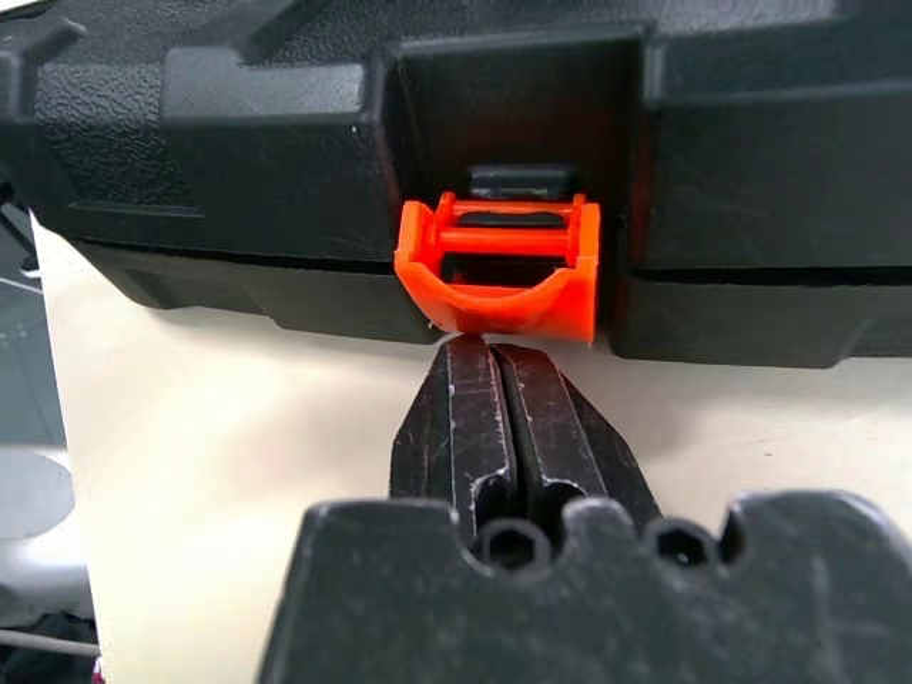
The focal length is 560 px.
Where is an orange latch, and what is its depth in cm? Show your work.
Pixel: (556, 307)
Endpoints: (395, 257), (595, 268)
Size in pixels = sqrt((595 - 395)**2 + (268 - 257)**2) = 200 px
Physical size ~ 2.9 cm
Distance = focal length * physical size / size in pixels = 560 * 2.9 / 200 = 8.1 cm
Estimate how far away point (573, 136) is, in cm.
8.1
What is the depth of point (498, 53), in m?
0.075
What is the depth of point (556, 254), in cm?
8.2
